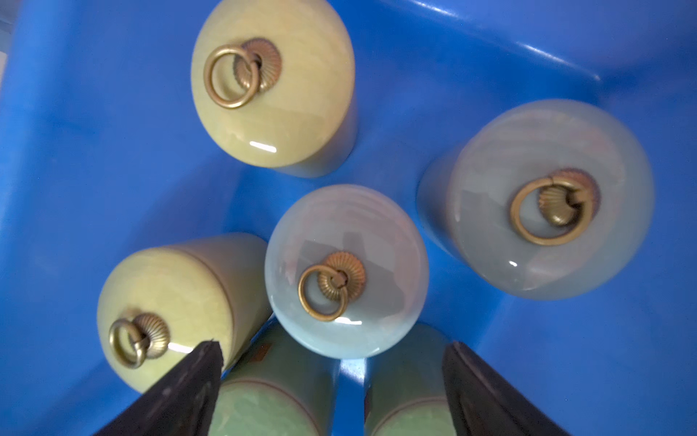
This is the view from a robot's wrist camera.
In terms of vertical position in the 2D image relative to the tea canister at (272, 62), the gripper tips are further down.
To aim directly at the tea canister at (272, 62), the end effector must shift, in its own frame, up.
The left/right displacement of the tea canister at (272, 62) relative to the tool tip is 3.1 cm left.
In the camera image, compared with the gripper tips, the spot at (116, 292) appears higher.
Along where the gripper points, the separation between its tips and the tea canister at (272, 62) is 6.6 cm.
